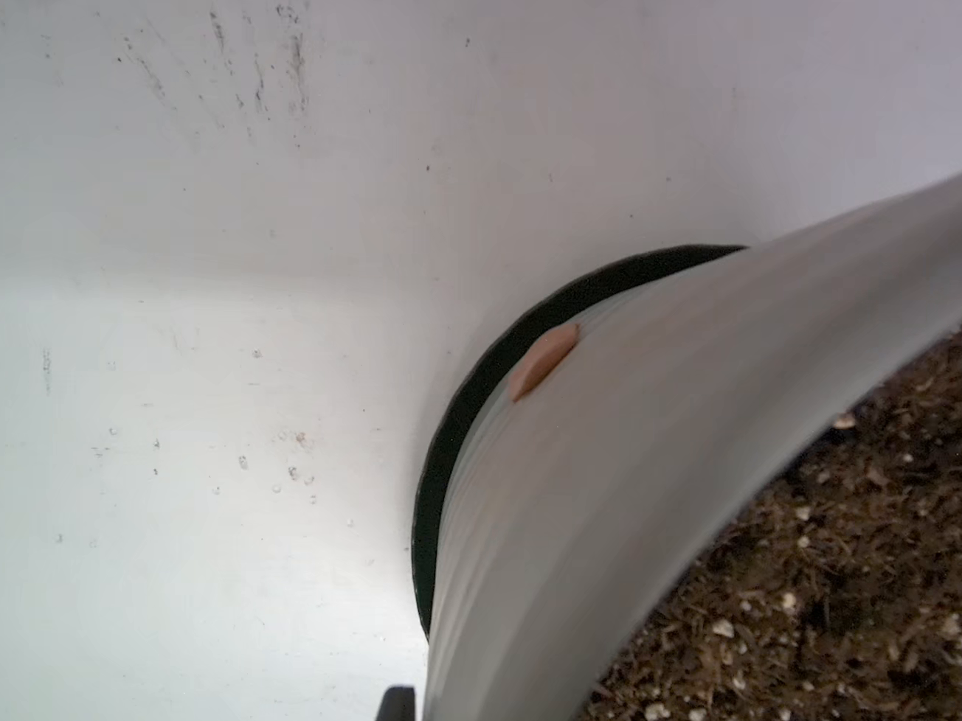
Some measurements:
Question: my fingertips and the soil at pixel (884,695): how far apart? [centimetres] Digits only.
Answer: 11.8

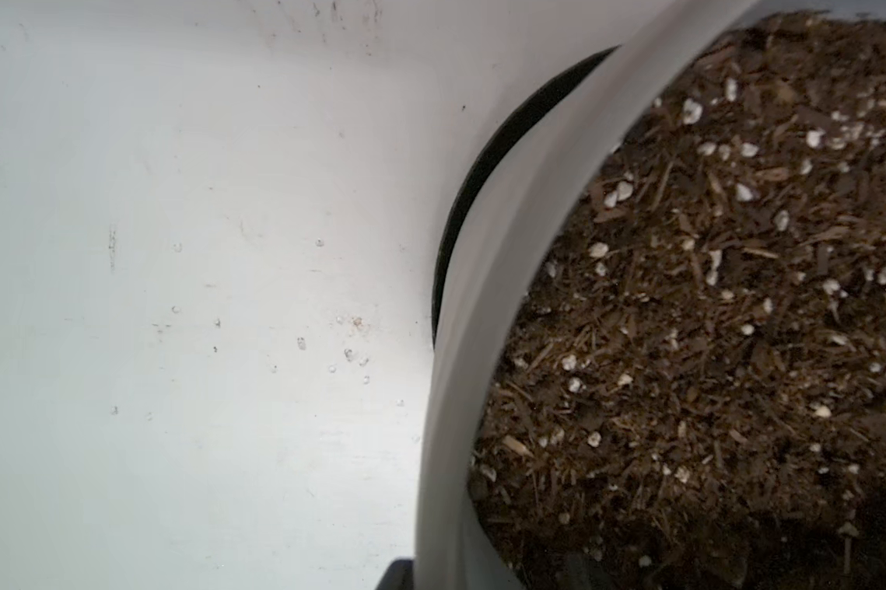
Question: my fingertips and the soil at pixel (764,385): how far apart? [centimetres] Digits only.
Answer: 10.8

